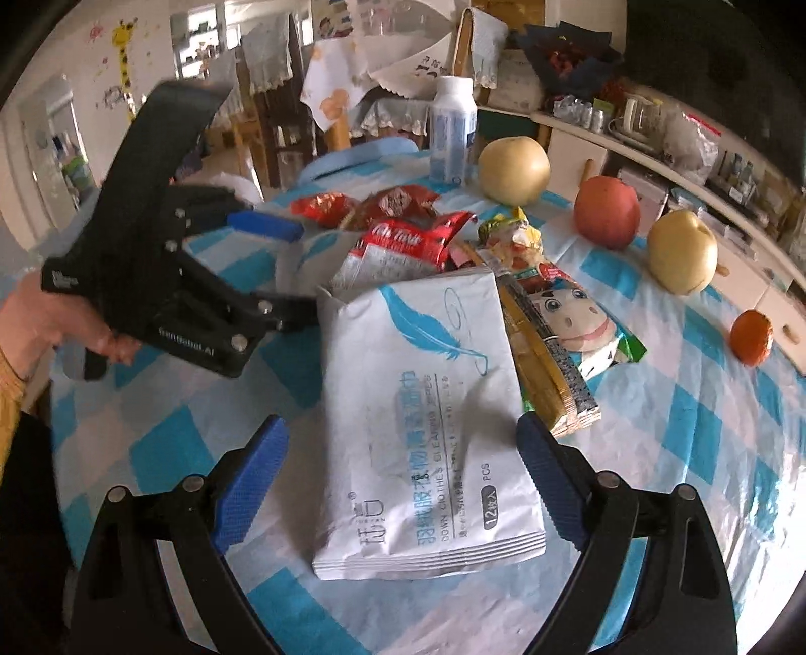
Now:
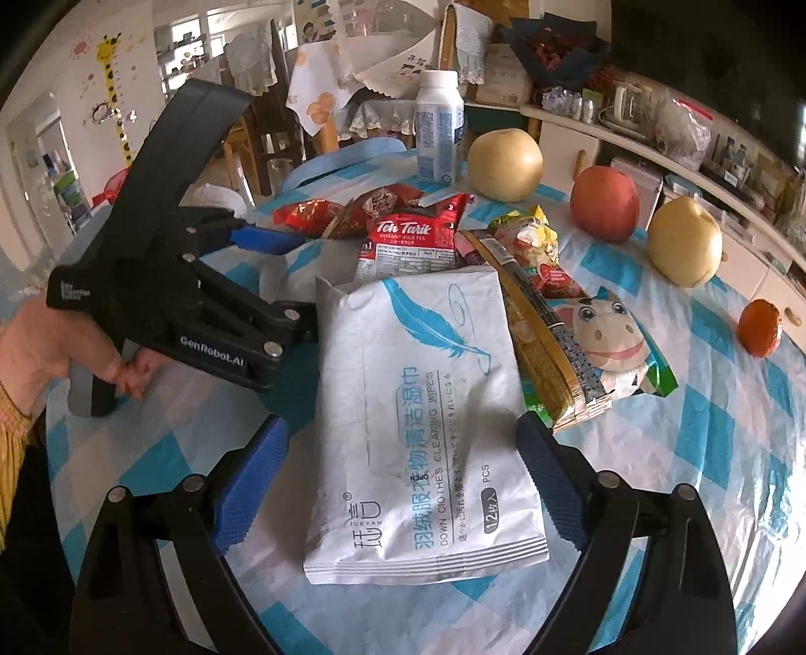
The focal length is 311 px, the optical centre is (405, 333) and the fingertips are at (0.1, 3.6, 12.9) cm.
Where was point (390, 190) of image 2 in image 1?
[405, 190]
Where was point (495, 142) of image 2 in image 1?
[505, 149]
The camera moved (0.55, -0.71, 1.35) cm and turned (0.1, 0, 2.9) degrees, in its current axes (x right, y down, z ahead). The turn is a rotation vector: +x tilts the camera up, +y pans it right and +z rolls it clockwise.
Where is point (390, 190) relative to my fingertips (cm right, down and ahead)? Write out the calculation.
Match in image 1: (405, 190)
Lens distortion: small
With the camera's turn undone = (405, 190) rotated by (-0.1, 0, -2.9) degrees = (398, 191)
Parallax in x = 398 - 390 = 8 px, too small to triangulate
Estimated depth: about 20.3 cm
Right of the camera: about -1.1 cm
Down from the camera: about -10.1 cm
From the fingertips = (right, down, depth) - fingertips = (-1.1, -10.1, 20.3) - (0.1, 3.6, 12.9) = (-1.2, -13.7, 7.4) cm
Between the fingers? no
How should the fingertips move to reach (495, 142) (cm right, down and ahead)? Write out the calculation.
Match in image 1: (505, 149)
Lens distortion: too large to triangulate
Estimated depth: about 25.0 cm
Right of the camera: about 8.7 cm
Down from the camera: about -18.4 cm
From the fingertips = (right, down, depth) - fingertips = (8.7, -18.4, 25.0) - (0.1, 3.6, 12.9) = (8.6, -22.0, 12.1) cm
Between the fingers? no
